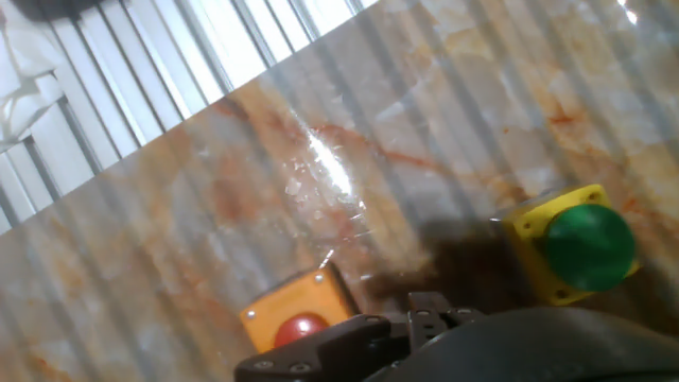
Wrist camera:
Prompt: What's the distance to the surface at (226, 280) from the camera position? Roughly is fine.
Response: 43cm

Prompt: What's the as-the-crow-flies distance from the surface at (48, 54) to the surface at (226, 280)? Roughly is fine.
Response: 26cm

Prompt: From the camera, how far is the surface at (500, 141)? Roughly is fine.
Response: 42cm

